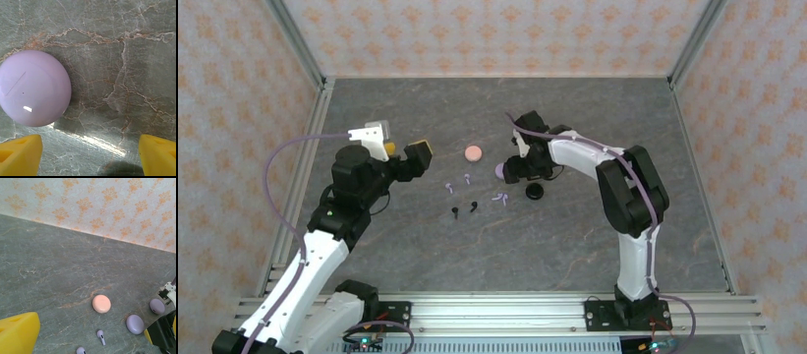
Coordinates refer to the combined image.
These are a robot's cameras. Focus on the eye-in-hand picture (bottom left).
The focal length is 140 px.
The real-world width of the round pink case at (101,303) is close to 2 inches.
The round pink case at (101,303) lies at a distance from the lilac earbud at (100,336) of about 3 inches.
